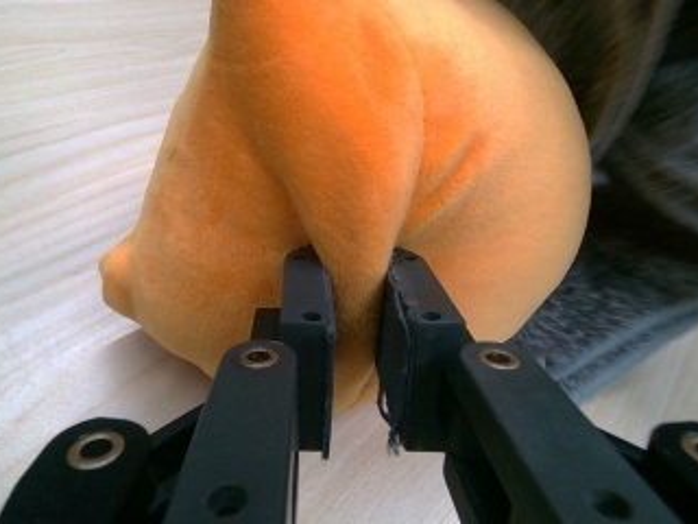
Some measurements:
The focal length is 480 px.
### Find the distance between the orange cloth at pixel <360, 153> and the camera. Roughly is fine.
3 in.

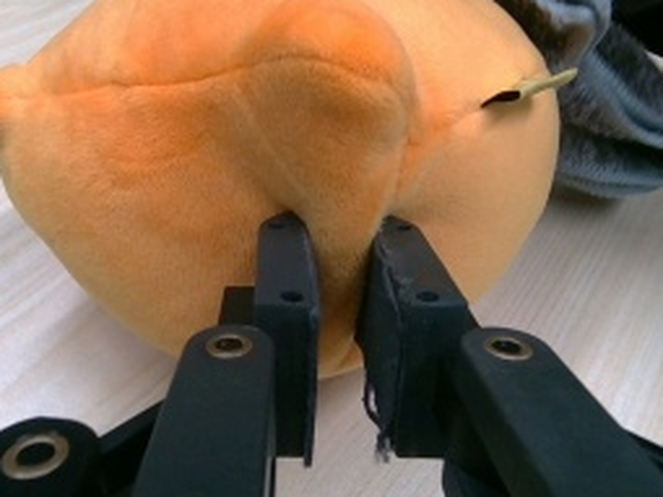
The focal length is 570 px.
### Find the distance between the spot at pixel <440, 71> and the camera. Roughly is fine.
4 in.

